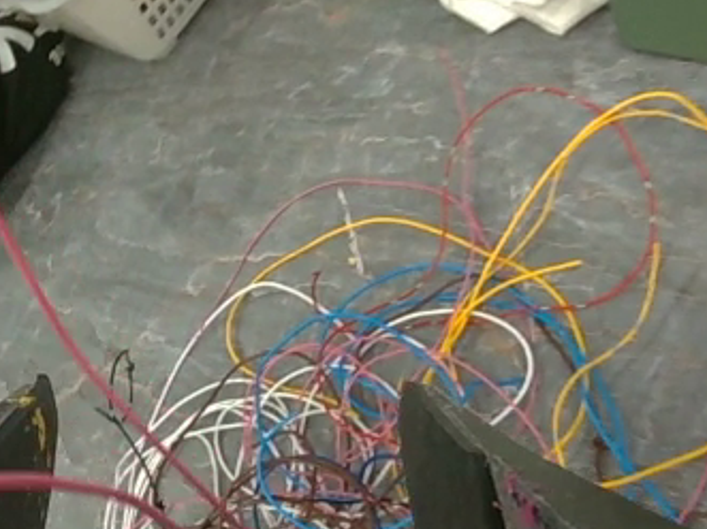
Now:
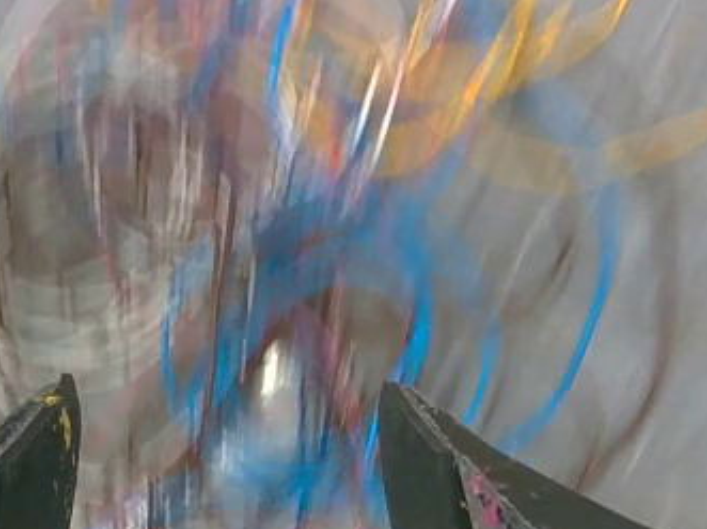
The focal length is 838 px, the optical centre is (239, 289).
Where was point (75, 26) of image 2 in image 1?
[208, 364]
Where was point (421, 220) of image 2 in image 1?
out of view
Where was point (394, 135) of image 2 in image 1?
hidden
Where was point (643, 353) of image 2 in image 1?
out of view
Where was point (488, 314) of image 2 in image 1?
out of view
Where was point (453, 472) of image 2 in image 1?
on the gripper
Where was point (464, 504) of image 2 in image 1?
on the gripper
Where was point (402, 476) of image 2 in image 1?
on the gripper
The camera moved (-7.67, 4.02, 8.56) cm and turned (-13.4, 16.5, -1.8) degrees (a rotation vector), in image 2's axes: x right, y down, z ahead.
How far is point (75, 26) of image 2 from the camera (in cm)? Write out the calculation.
Same point in image 1: (208, 364)
Lens distortion: small
Without the rotation = (208, 364) rotated by (13.4, -16.5, 1.8) degrees = (-45, 159)
Shift in y = 159 - 26 = 133 px
Pixels from centre = 159 - 289 = -130 px
Depth = (focal length * move down - pixels from centre * move ahead) / shift = (838 * 4.02 - (-130) * 8.56) / 133 = (3368.76 - (-1112.8)) / 133 = 4481.56 / 133 = 33.7 cm
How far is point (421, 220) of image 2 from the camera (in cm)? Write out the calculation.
Same point in image 1: out of view, so can't triangulate
Estimated depth: about 27.8 cm
